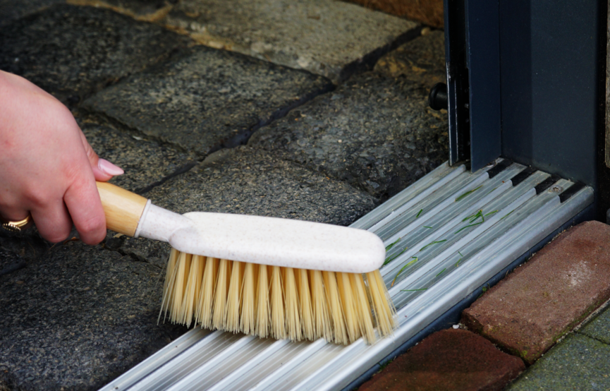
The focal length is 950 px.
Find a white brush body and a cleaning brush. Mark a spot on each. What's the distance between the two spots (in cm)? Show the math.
White brush body: pixel (266, 240), depth ≈ 60.4 cm
Cleaning brush: pixel (262, 271), depth ≈ 61.5 cm
Gap across the image ≈ 2.1 cm
Depth gap = 61.5 - 60.4 = 1.1 cm
Straight-line distance = sqrt(gap across the image^2 + depth gap^2) = sqrt(2.1^2 + 1.1^2) = 2.4 cm
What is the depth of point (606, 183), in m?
0.736
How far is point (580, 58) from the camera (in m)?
0.697
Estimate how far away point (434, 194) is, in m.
0.766
